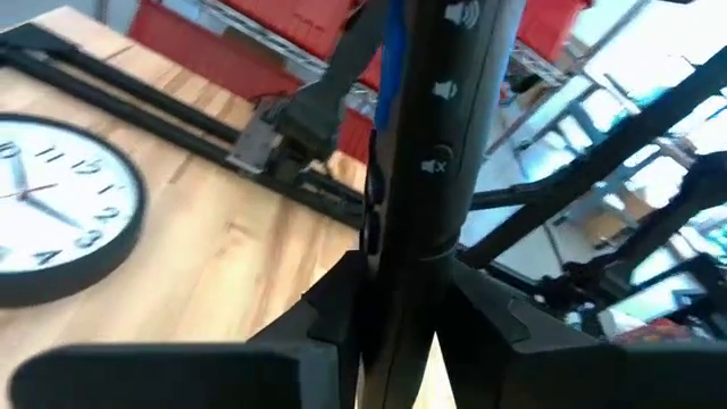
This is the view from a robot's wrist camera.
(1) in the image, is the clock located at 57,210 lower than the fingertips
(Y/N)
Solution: N.
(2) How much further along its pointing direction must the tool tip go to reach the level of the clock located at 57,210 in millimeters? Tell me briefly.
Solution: Close to 258 mm.
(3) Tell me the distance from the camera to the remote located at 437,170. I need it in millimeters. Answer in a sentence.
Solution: The camera is 68 mm from the remote located at 437,170.
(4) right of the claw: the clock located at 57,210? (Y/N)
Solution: N
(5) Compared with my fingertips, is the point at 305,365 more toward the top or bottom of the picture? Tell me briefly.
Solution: The point at 305,365 is closer to the bottom edge than the fingertips.
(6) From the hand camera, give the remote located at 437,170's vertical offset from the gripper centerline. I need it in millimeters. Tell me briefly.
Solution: Roughly 38 mm up.
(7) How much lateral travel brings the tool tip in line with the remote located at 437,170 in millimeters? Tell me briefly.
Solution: Estimate: 3 mm to the right.
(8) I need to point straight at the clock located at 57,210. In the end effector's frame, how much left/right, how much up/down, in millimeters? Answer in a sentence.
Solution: In the gripper frame, pointing the fingers straight at the clock located at 57,210 calls for a shift of 334 mm to the left and 78 mm down.
